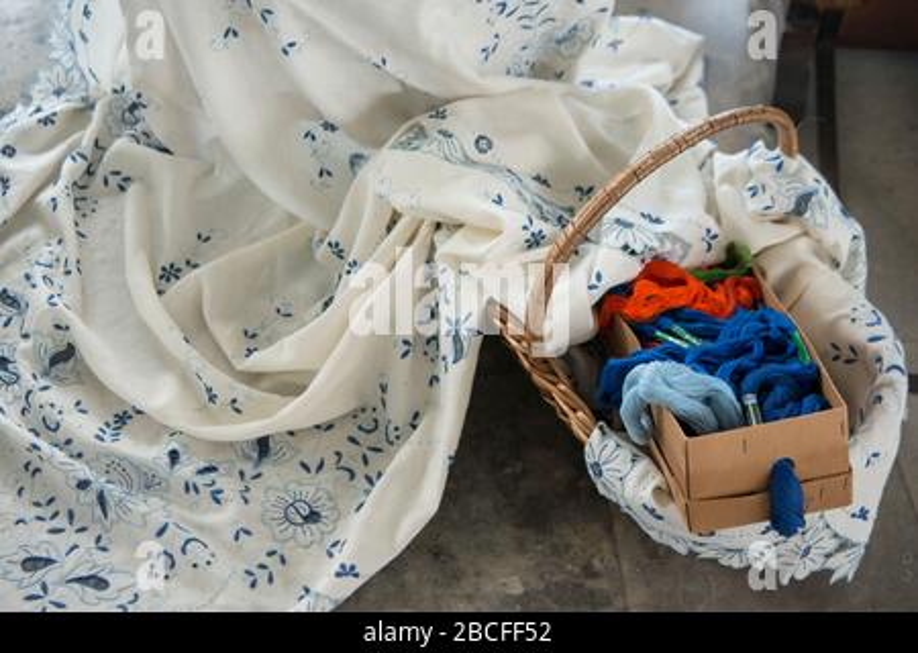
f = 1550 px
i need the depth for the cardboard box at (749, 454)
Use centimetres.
The camera is 141.0cm from the cardboard box at (749, 454).
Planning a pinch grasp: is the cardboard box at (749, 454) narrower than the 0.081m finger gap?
no
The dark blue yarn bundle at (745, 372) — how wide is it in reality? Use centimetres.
18.3cm, roughly.
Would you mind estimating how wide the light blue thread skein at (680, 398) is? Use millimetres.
About 108mm across.
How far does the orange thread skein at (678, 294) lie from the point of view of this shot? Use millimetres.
The camera is 1570mm from the orange thread skein at (678, 294).
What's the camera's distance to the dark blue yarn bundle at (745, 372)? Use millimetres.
Maybe 1471mm.
